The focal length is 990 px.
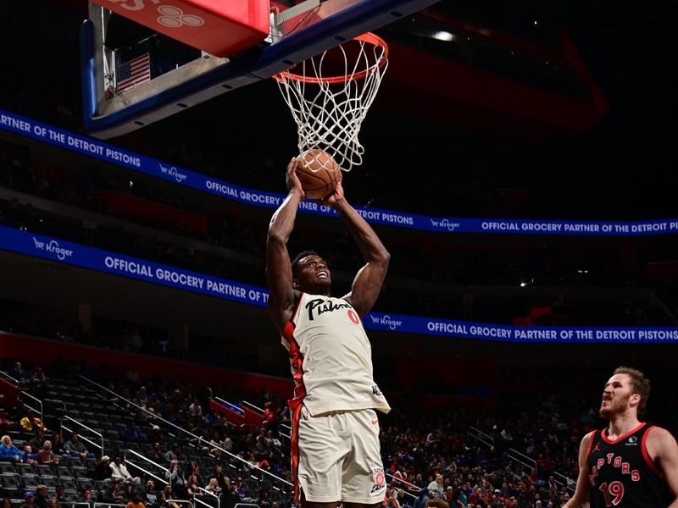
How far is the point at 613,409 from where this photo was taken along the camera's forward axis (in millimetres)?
4762

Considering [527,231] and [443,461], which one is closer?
[443,461]

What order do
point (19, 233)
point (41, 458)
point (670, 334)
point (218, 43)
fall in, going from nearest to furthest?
point (218, 43) → point (41, 458) → point (19, 233) → point (670, 334)

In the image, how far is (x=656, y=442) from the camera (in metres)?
4.59

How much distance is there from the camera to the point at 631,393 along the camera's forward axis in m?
4.80

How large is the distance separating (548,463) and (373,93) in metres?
16.2

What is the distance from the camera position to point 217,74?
6000 mm

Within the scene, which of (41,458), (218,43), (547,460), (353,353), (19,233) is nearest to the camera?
(353,353)

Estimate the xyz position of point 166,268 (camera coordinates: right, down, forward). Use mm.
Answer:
(-3661, 315, 20984)

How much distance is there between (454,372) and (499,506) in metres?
11.3

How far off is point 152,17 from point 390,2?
1.42 meters

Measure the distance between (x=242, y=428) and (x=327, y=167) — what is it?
1393cm

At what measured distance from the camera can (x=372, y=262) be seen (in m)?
4.84

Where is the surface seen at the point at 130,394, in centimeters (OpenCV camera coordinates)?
(-385, 260, 1823)

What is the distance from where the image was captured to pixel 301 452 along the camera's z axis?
14.2ft

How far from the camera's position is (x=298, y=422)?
4.39 m

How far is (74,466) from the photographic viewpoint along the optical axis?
41.8ft

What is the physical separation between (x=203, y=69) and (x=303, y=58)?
66cm

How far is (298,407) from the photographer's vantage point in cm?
442

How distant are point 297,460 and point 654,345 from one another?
82.8 feet

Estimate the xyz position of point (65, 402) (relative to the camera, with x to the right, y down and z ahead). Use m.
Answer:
(-4.41, 2.40, 15.95)

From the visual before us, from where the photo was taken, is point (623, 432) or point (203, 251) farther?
point (203, 251)

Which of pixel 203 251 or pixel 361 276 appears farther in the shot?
pixel 203 251
